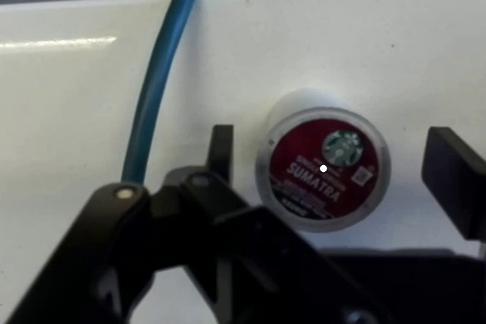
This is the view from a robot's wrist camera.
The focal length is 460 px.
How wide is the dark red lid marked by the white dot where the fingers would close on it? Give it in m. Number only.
0.049
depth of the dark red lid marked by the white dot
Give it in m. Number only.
0.164
